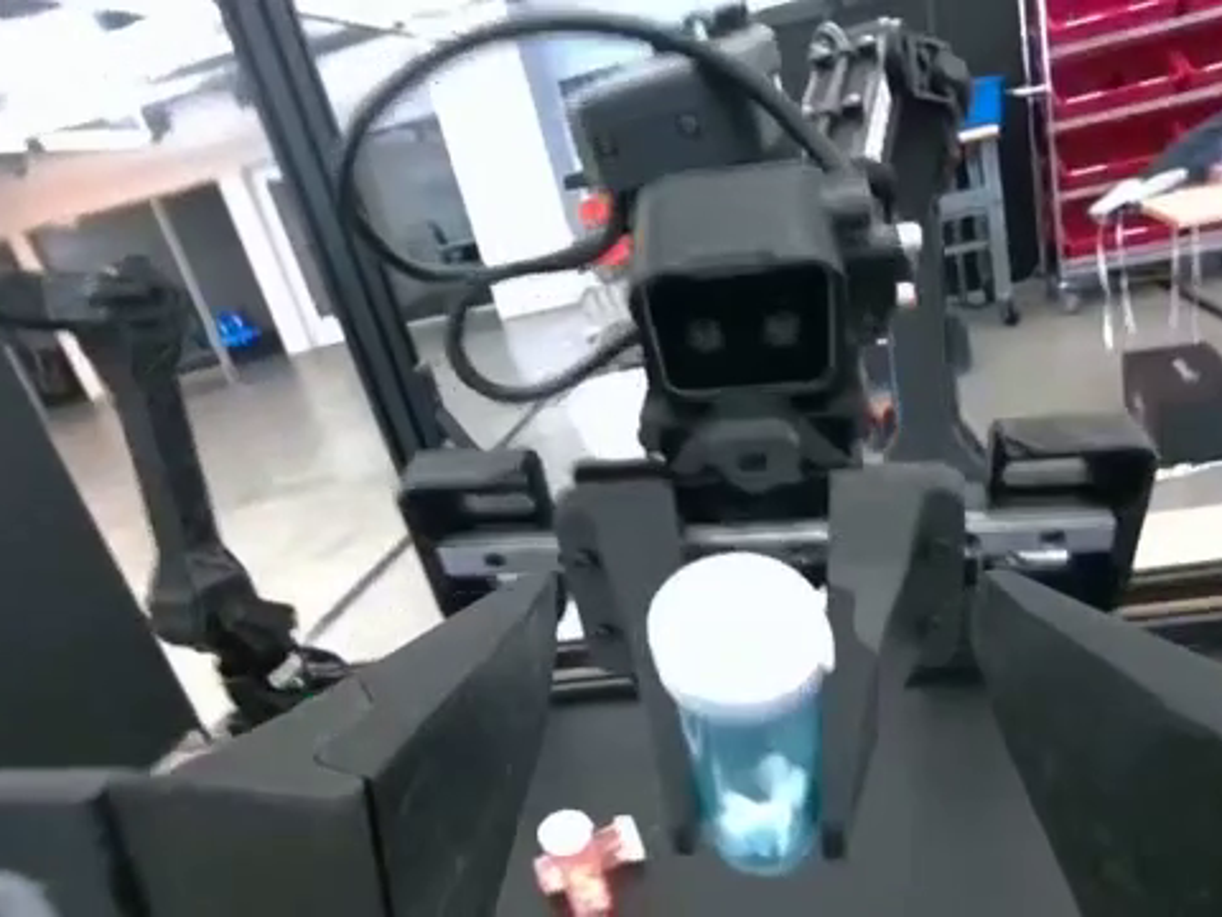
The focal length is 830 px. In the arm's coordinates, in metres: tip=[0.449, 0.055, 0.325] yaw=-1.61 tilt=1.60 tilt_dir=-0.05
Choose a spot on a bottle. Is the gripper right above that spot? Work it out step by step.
Bottle: pixel (742, 689)
Spot straight below the gripper: (784, 694)
Error right in the image ≈ -0.005 m
Error up in the image ≈ 0.003 m
Image right, in the arm's axes = (cos(yaw), sin(yaw)) = (cos(-1.61), sin(-1.61)) = (-0.039, -0.999)
Image up, in the arm's axes = (-sin(yaw), cos(yaw)) = (0.999, -0.039)
Move = error right × image right + error up × image up = -0.005 × (-0.039, -0.999) + 0.003 × (0.999, -0.039) = (0.003, 0.005) m
New position = tip + move = (0.449, 0.055) + (0.003, 0.005) = (0.452, 0.060) m
Distance to move = √(0.003² + 0.005²) = 0.006 m
Lined up (within 0.02 m)? 0.006 < 0.02, so yes
